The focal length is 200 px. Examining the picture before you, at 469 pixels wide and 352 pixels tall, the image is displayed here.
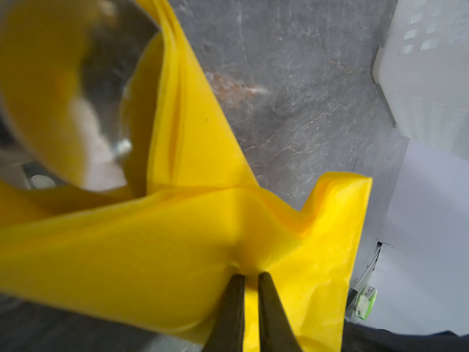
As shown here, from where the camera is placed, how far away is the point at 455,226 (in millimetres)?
414

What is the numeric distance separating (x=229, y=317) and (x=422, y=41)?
0.665 ft

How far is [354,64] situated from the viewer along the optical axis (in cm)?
13.8

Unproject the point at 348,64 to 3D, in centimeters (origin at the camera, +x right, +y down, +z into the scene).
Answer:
(8.0, -7.3, 13.2)

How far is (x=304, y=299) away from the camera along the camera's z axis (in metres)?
0.105

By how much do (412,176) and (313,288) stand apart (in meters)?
0.509

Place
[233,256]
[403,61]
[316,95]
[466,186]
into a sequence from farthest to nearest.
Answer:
[466,186] → [403,61] → [316,95] → [233,256]

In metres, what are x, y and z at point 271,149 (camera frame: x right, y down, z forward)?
(0.019, -0.013, 0.101)

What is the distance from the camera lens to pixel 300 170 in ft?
0.413

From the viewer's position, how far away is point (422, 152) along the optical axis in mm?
414

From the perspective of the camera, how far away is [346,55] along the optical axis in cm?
12.7

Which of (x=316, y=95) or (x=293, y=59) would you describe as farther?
(x=316, y=95)

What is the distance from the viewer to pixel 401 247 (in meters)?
0.506

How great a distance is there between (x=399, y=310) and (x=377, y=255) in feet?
0.591

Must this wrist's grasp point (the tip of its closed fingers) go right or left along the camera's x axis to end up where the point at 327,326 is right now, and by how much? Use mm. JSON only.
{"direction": "right", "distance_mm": 47}

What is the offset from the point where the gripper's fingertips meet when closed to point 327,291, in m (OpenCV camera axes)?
(0.044, 0.008, 0.009)

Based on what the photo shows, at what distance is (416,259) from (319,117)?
0.607 m

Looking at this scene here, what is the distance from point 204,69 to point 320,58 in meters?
0.078

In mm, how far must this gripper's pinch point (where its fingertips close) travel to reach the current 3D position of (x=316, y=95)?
106

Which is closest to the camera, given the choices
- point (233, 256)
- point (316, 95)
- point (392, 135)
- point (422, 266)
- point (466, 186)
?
point (233, 256)

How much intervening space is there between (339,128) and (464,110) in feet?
0.279

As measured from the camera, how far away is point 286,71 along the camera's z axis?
9.3cm

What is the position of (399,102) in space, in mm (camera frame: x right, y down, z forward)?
(157, -66, 177)

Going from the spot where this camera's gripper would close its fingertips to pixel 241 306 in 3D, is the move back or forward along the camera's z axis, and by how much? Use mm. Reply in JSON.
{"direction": "back", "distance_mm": 21}

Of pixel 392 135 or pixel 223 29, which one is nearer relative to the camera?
pixel 223 29

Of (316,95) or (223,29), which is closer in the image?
(223,29)

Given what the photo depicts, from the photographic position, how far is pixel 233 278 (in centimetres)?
8.6
